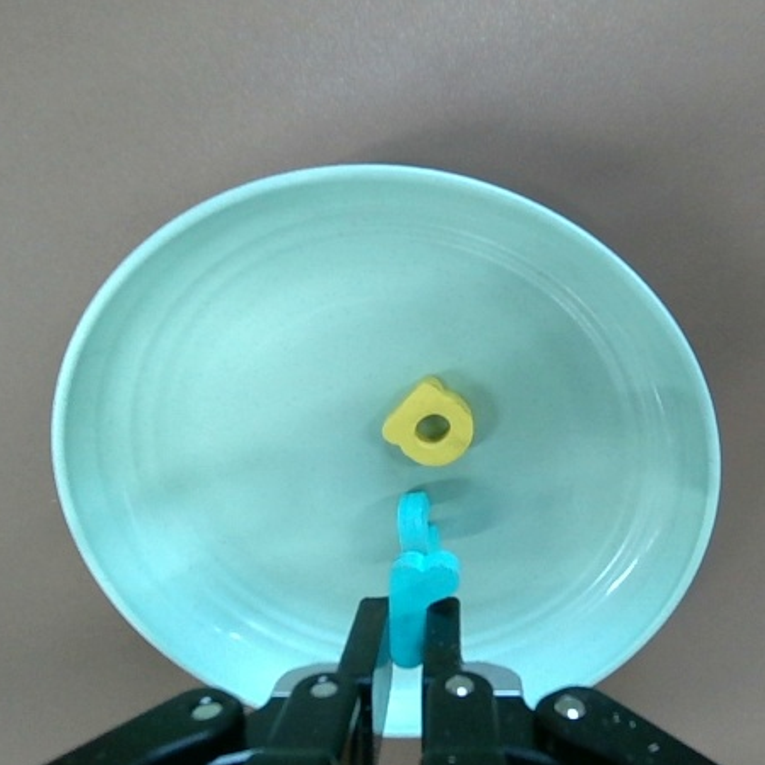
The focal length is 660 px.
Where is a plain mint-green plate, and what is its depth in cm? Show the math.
Location: (204, 311)
Edge pixels: (51, 434), (716, 434)
Size in the image = 716 - 51 = 665 px
Actual size: about 19.0 cm
Depth = focal length * actual size / size in the image = 660 * 19.0 / 665 = 18.9 cm
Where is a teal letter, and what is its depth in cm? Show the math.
Location: (415, 570)
Edge pixels: (389, 578), (459, 583)
Size in the image = sqrt((459 - 389)^2 + (583 - 578)^2) = 70 px
Actual size: about 1.7 cm
Depth = focal length * actual size / size in the image = 660 * 1.7 / 70 = 16.0 cm
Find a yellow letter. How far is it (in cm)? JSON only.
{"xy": [432, 425], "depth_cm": 20.7}
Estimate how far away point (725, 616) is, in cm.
24.4
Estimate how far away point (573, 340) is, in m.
0.190
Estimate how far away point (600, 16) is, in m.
0.167
